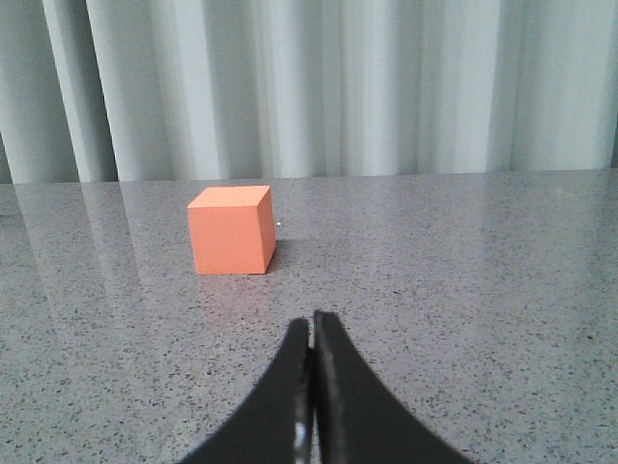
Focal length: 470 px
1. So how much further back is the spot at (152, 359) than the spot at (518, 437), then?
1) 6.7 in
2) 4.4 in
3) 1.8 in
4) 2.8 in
4
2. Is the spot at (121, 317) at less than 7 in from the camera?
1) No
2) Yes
1
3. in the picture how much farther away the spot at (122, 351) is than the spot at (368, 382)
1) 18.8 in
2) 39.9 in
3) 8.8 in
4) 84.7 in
3
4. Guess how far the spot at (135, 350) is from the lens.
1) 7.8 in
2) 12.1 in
2
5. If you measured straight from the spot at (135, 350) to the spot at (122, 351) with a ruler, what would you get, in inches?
0.3 in
